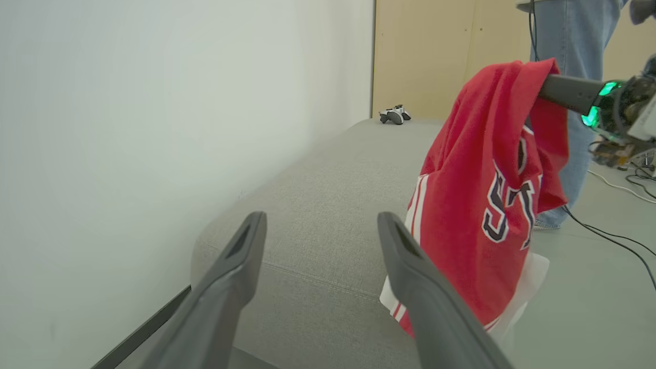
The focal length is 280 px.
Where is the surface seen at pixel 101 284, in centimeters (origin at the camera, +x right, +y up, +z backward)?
(-51.6, -22.7, -60.3)

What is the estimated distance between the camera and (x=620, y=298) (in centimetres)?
80.0

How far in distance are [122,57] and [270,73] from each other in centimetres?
50.6

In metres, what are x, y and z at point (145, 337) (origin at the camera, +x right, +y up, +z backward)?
(-0.492, -0.411, -0.710)

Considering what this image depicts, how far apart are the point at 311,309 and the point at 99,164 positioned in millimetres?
537

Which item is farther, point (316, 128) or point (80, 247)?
point (316, 128)

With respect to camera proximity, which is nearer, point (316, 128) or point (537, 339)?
point (537, 339)

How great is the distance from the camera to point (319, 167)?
74.3cm

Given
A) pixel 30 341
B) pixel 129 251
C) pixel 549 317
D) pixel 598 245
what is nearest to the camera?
pixel 30 341

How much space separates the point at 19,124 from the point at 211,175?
1.438 feet

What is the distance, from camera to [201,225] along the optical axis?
2.752 ft

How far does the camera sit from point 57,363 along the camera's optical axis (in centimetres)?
53.2

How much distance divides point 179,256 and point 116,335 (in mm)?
238

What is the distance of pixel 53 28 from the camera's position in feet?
1.547

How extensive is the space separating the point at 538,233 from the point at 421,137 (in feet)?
2.209

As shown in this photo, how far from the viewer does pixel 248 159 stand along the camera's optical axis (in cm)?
98.0

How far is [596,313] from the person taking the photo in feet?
2.474

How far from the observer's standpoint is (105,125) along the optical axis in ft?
1.886

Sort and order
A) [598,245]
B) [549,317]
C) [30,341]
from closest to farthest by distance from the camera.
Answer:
[30,341] < [549,317] < [598,245]

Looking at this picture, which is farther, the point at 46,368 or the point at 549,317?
the point at 549,317

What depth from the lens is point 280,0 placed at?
0.997 m

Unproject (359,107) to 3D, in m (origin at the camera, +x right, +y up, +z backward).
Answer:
(0.212, 0.527, -1.940)

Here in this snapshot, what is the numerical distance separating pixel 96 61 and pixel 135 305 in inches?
22.52
